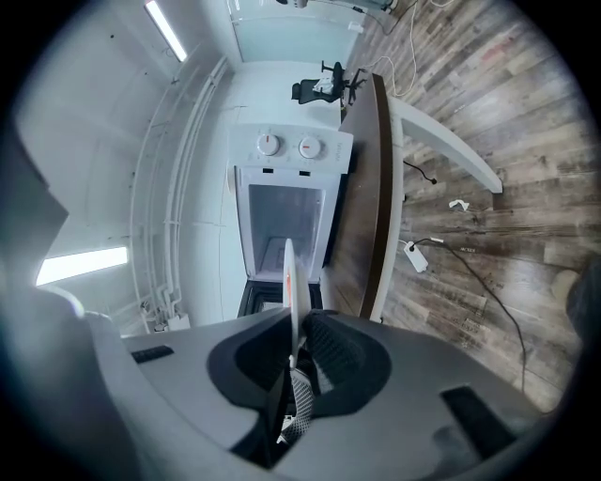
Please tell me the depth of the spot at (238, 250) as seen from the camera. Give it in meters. 2.258 meters or so.
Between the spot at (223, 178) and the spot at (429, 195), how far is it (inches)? It comes to 106.9 inches.
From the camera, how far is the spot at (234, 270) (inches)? I'd say 89.5 inches.
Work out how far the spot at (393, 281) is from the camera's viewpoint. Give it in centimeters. Estimated at 100.0 centimeters.
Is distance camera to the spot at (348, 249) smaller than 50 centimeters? Yes.
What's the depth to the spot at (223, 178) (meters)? That's 2.152 meters.
